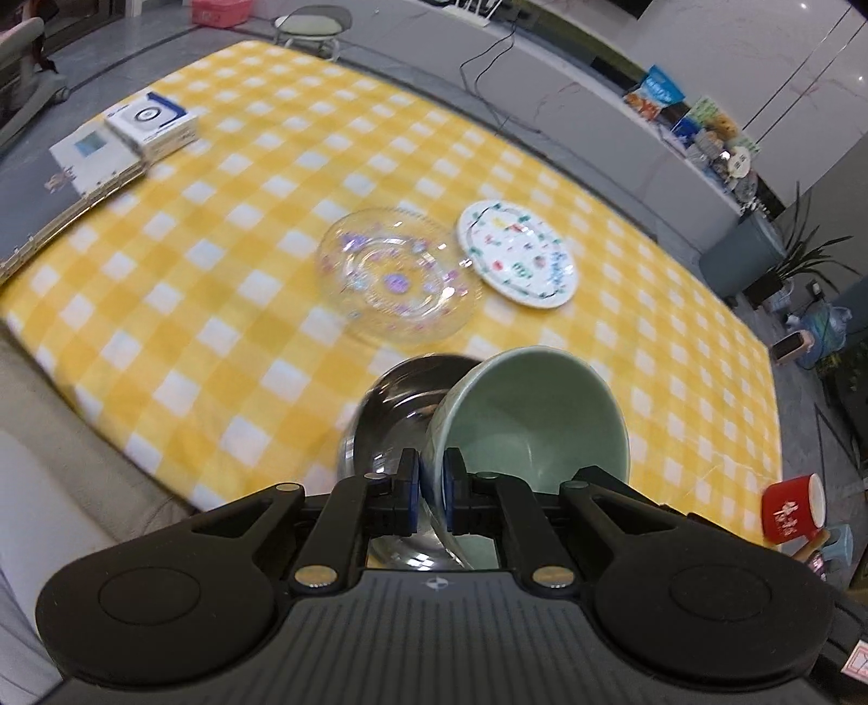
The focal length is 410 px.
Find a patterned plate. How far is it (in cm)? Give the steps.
Pixel: (514, 248)
Opposite edges: (469, 206), (567, 301)
Size in the image = √((567 - 469)² + (301 - 206)²) = 136 px
Physical size ≈ 14.0 cm
Depth = focal length × physical size / size in the image = 410 × 14.0 / 136 = 42.2 cm
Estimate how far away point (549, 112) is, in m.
1.328
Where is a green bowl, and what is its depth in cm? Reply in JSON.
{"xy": [531, 415], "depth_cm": 18.1}
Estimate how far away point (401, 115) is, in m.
0.462
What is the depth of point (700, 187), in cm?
128.7
